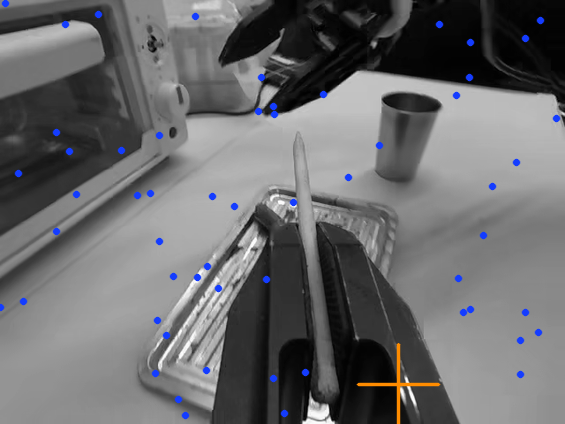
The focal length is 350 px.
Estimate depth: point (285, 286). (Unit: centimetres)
6.7

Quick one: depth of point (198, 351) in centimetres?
22.7

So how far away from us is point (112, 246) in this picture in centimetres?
31.9

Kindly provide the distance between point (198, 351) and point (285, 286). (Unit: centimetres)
18.6

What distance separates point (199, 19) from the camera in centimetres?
50.9

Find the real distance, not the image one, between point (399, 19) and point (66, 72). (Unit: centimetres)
22.8

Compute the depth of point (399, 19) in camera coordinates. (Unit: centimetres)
22.7

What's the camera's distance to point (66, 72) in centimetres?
23.6

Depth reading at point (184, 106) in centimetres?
38.1

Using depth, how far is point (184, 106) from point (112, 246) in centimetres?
16.9

